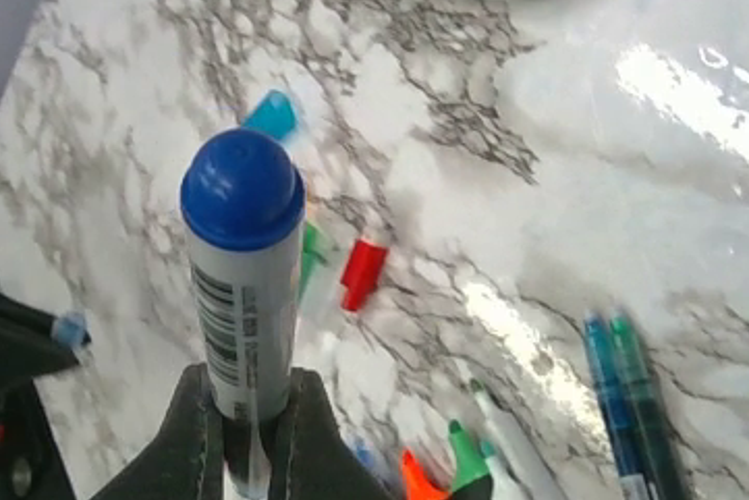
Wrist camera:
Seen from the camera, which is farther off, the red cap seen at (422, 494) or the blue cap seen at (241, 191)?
red cap
